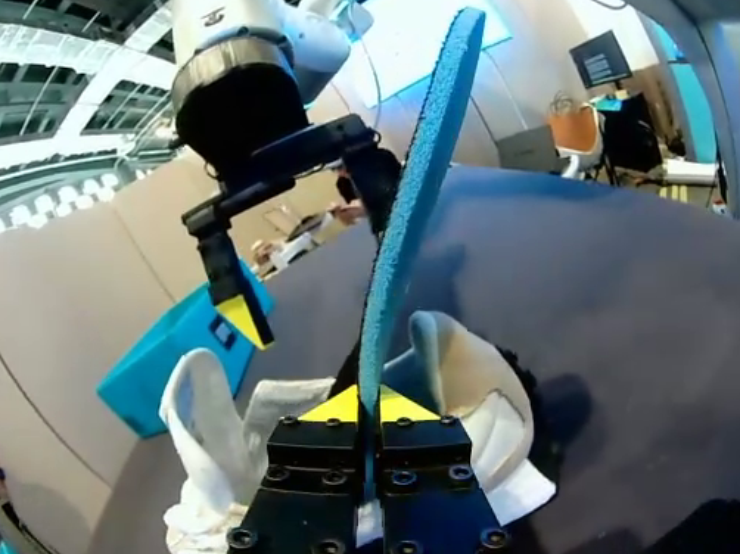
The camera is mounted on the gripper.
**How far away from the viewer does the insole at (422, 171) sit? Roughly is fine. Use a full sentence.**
The insole at (422, 171) has a depth from the camera of 74 millimeters.

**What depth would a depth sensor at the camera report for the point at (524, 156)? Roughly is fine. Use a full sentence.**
From the viewpoint of this photo, the point at (524, 156) is 1284 millimeters away.

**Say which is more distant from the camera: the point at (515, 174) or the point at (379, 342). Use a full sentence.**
Measured from the camera, the farther of the point at (515, 174) and the point at (379, 342) is the point at (515, 174).

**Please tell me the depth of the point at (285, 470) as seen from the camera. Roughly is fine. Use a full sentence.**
Looking through the camera, the point at (285, 470) is about 68 millimeters away.

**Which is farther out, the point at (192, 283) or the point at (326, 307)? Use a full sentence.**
Comparing the point at (192, 283) with the point at (326, 307), the object at greater depth is the point at (192, 283).

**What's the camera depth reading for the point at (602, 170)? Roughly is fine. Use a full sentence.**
From the look of it, the point at (602, 170) is 1545 millimeters from the camera.

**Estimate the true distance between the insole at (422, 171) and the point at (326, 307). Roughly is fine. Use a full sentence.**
The real-world distance between the insole at (422, 171) and the point at (326, 307) is approximately 482 millimeters.

